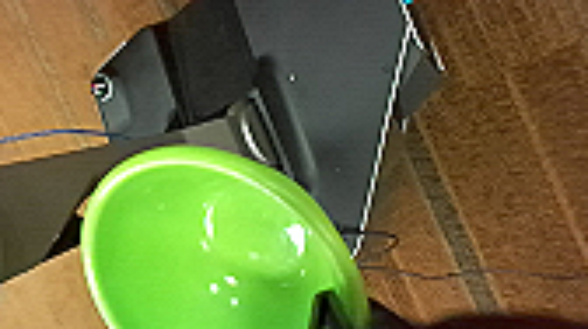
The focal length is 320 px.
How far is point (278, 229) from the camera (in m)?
0.155
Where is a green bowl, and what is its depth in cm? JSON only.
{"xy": [222, 250], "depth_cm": 16.6}
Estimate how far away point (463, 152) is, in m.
0.679
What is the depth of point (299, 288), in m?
0.152
